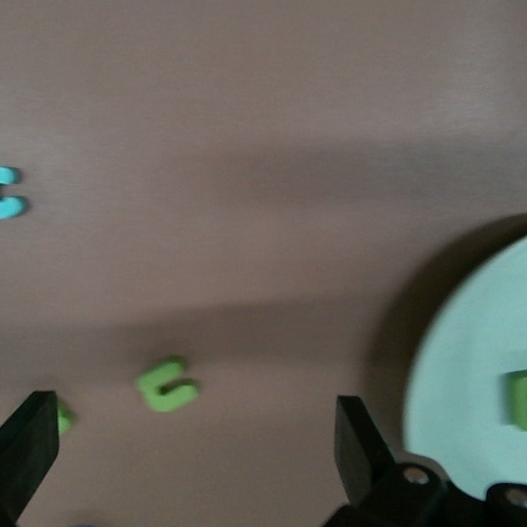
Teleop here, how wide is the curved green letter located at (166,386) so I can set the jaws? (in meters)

0.023

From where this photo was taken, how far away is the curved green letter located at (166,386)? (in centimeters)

24.8

